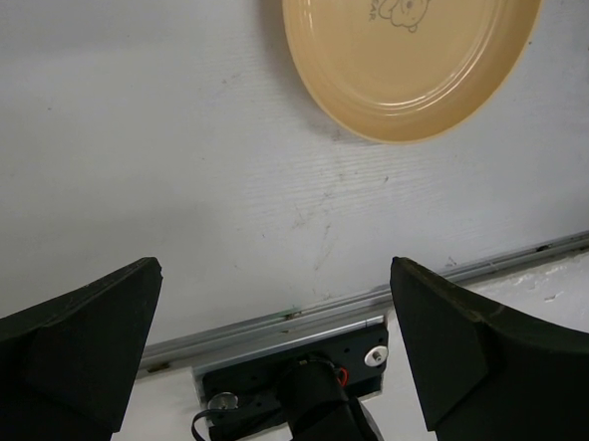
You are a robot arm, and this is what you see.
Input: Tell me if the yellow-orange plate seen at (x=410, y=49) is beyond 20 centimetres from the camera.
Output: Yes
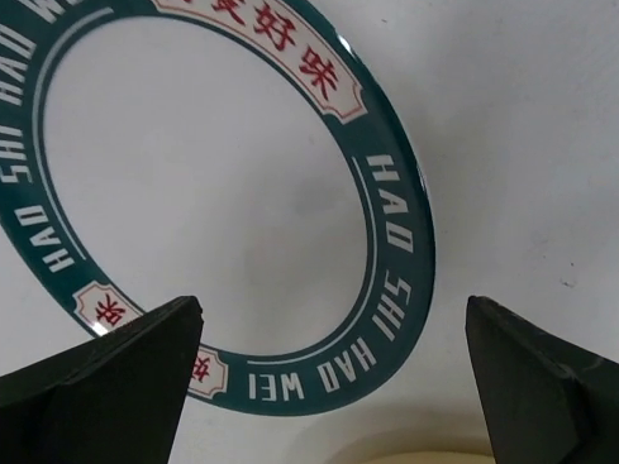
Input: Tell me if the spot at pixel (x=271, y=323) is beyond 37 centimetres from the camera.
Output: No
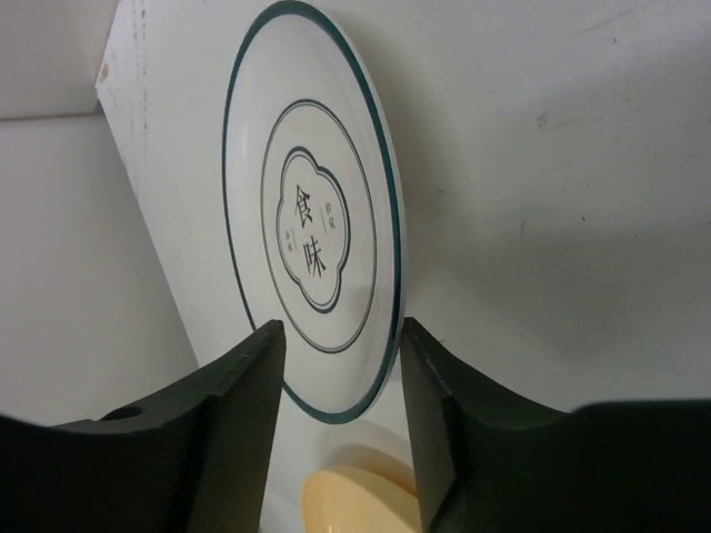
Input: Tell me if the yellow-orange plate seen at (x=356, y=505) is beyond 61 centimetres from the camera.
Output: No
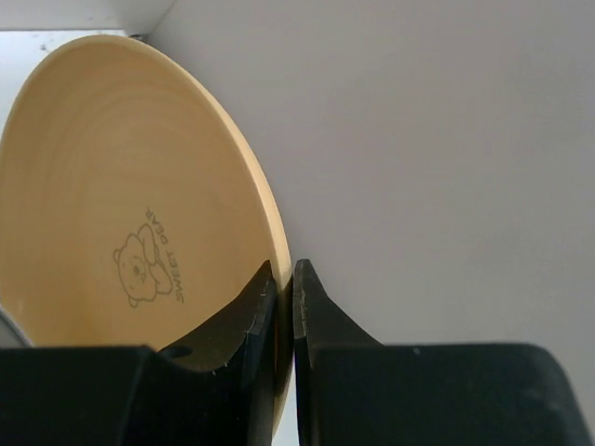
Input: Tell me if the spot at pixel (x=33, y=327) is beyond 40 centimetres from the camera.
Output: No
